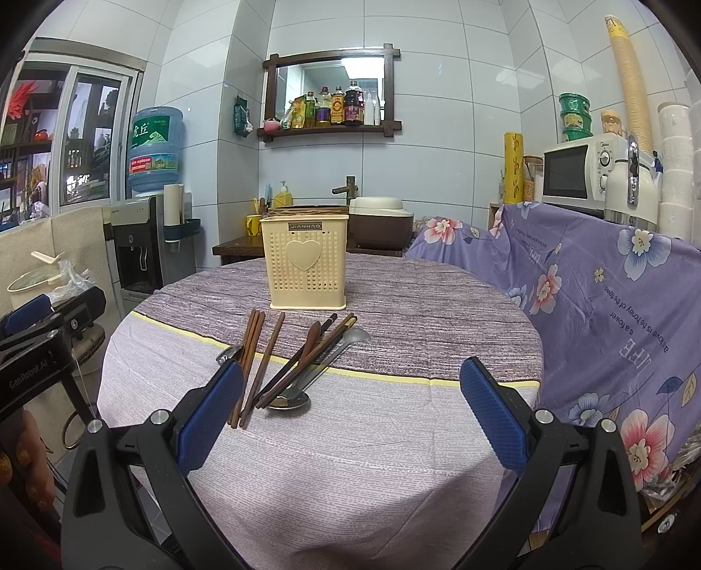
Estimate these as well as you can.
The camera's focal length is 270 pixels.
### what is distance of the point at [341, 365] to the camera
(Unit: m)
0.307 meters.

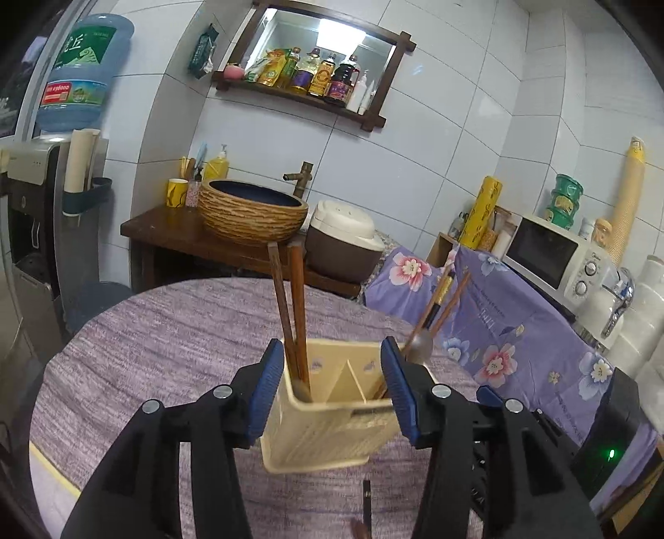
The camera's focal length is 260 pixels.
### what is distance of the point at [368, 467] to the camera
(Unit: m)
0.255 meters.

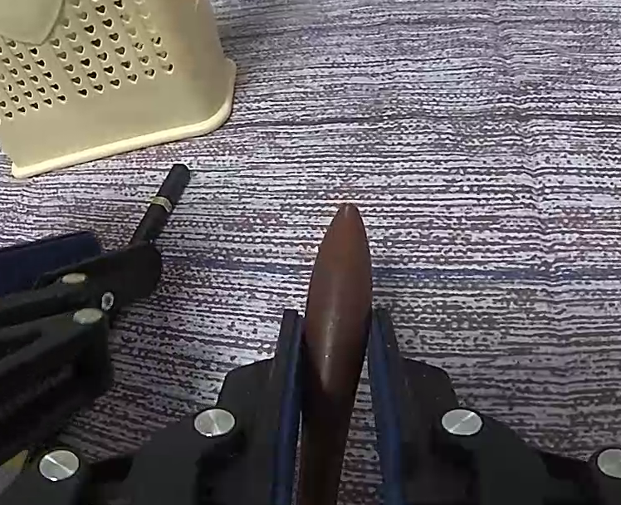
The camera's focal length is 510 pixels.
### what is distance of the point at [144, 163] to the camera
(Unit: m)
0.228 meters.

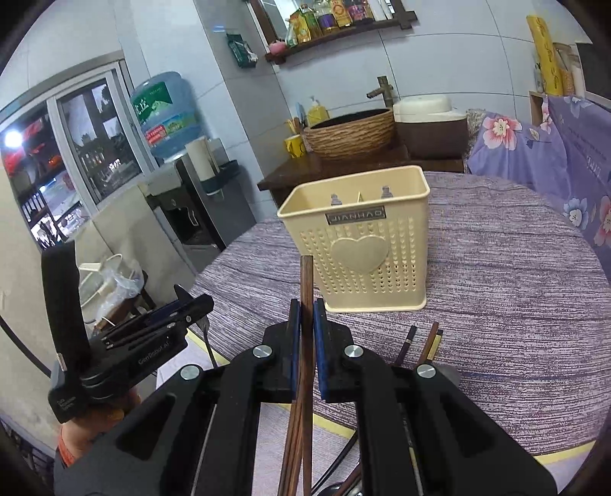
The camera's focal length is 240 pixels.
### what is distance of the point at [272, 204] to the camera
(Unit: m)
1.092 meters.

